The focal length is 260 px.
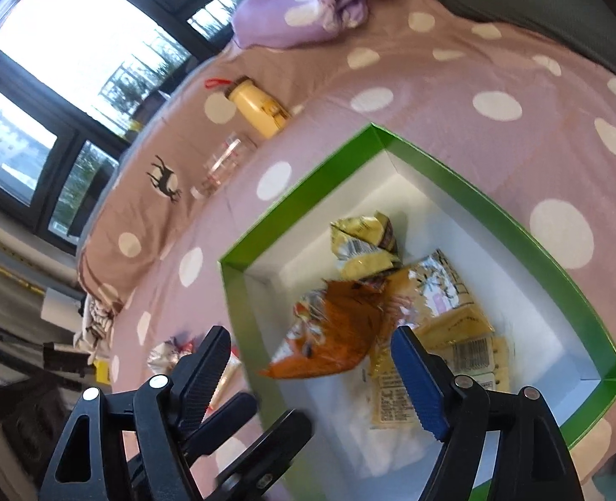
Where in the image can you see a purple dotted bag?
(305,9)

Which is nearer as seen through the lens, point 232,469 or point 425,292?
point 232,469

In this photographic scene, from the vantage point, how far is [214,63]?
42.9 cm

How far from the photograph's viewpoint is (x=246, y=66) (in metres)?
0.41

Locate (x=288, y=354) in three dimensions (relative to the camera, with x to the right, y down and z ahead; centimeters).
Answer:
(-1.2, 6.6, 15.6)

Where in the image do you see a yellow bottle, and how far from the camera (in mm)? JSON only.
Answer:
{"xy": [258, 106], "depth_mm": 426}

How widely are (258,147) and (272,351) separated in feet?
1.27

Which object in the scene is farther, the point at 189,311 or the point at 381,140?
the point at 189,311

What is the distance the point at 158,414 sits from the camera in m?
0.05

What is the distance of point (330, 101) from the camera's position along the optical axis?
39.9 centimetres

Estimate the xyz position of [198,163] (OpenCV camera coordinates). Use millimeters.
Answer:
(-230, -185, 495)

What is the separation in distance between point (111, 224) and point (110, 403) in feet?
2.08

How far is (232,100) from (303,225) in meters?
0.35

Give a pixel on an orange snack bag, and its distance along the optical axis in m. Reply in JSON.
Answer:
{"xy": [334, 334], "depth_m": 0.151}

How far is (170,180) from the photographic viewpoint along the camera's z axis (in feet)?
1.64

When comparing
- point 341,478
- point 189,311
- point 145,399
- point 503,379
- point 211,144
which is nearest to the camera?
point 145,399

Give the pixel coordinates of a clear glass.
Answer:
(225,166)

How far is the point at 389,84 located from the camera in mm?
339

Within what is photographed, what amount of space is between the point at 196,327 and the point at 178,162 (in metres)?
0.35

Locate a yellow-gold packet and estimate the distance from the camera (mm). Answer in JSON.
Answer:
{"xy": [367, 241], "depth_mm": 189}

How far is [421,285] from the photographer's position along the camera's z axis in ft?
0.53

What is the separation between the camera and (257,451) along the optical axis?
82 mm
